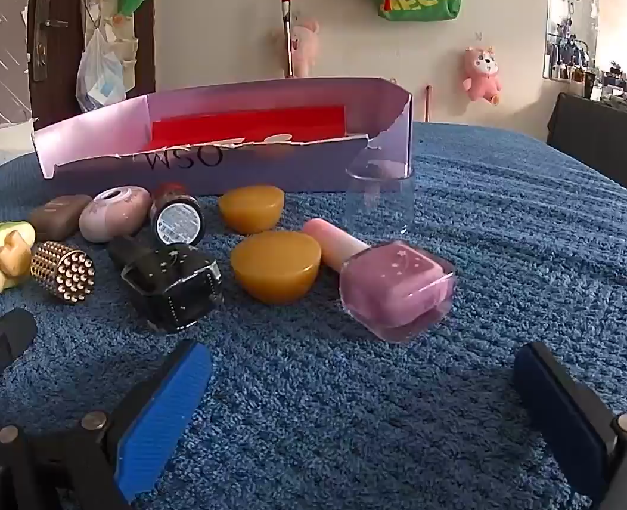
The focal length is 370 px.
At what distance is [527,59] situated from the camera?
3.979ft

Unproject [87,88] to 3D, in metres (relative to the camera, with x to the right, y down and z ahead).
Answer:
(-0.721, -0.494, 0.888)

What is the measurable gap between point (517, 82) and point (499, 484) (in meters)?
1.66

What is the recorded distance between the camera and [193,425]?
0.330 ft

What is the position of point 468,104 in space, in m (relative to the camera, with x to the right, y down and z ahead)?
(0.643, -0.639, 1.347)

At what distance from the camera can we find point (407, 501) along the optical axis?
2.95 inches

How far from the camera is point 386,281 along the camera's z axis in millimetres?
131

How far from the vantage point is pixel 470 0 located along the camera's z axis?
3.690ft

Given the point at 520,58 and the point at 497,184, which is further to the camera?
the point at 520,58

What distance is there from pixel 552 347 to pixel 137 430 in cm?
13.7

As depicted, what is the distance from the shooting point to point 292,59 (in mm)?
1252

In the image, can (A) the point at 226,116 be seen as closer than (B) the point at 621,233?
No

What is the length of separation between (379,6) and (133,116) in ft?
3.63

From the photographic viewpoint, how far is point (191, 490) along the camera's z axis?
0.264 feet

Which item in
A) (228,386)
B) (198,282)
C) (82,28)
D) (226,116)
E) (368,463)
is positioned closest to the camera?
(368,463)

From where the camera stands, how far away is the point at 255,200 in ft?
0.67

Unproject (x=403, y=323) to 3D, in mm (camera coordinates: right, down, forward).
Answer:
(33, 26, 131)

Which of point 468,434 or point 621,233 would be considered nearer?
point 468,434

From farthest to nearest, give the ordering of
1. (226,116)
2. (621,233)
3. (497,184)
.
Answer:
(226,116)
(497,184)
(621,233)

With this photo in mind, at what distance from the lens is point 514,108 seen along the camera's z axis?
4.361 ft

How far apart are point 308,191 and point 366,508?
0.21m

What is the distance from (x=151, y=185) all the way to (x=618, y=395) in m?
0.30

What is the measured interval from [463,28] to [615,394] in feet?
5.09
